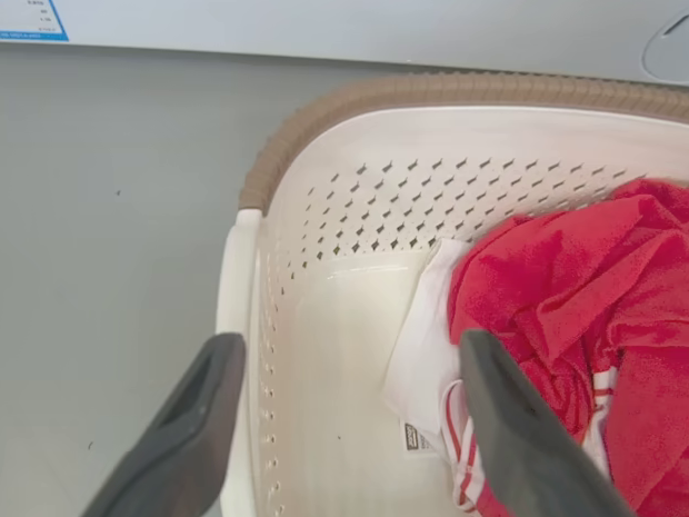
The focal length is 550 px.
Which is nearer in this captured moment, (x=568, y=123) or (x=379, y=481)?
(x=568, y=123)

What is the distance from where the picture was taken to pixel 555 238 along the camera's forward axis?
0.946 ft

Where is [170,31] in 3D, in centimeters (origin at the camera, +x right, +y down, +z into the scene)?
(-10.3, -13.4, 32.5)

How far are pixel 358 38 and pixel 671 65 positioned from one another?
217mm

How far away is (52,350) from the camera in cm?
30.0

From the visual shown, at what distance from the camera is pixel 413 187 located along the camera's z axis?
0.911 ft

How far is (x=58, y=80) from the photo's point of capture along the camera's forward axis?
34.0 cm

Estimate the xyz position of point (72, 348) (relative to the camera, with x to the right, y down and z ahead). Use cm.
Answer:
(-15.0, 4.9, 30.2)

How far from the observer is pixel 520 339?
0.308 metres

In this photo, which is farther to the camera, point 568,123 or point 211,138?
point 211,138

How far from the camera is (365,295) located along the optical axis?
0.328 metres

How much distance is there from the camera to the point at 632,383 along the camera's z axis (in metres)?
0.254

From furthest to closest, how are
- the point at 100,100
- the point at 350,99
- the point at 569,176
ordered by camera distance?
the point at 100,100 > the point at 569,176 > the point at 350,99

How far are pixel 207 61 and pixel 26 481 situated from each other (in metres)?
0.267

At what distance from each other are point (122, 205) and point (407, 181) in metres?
0.172

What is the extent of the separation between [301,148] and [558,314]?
0.161m

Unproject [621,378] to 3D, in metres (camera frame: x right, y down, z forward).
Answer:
(0.134, 0.058, 0.259)

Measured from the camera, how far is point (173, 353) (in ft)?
1.016

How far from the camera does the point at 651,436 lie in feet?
0.795

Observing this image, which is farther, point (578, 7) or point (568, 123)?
point (578, 7)

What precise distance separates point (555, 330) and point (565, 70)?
196 mm

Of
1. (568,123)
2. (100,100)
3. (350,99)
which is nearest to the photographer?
(350,99)

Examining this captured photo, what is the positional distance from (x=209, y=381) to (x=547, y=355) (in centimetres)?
22.7
